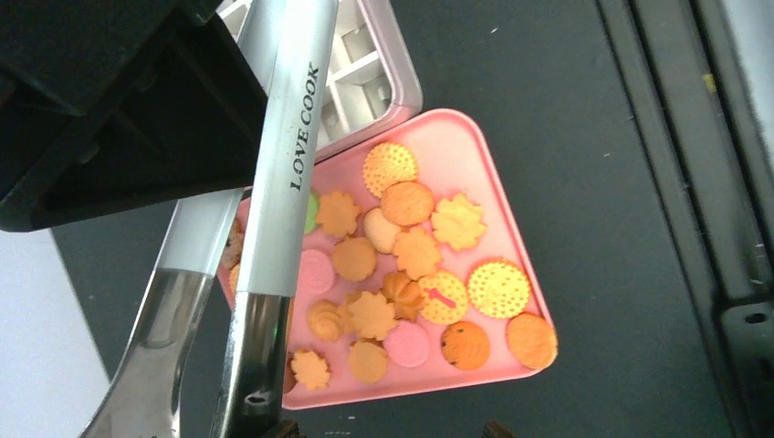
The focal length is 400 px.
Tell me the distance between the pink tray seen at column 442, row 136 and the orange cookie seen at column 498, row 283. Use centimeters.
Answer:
Approximately 12.2 centimeters.
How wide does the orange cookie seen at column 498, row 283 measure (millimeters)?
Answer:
Approximately 47 millimeters.
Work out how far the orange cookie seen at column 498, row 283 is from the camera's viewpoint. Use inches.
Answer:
Approximately 12.0 inches.
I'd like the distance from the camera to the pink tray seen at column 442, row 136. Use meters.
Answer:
Approximately 0.311 meters.
